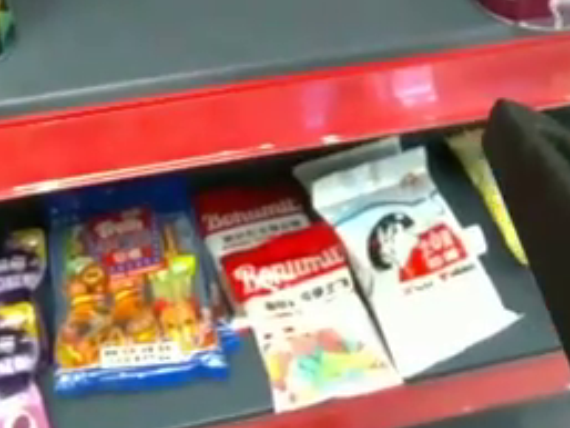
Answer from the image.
Prompt: Compared with the spot at <109, 316>, is the spot at <109, 109> closer to the camera?
Response: Yes

Prompt: Compared with the spot at <444, 322>, is the spot at <555, 231> closer to the camera?
Response: Yes

Prompt: What's the depth to the spot at <375, 67>?
Response: Close to 15.4 in.

Prompt: what depth is the spot at <214, 23> at
Response: Around 15.8 in.

Prompt: What's the depth to the spot at <178, 21>?
Response: About 15.8 in from the camera.

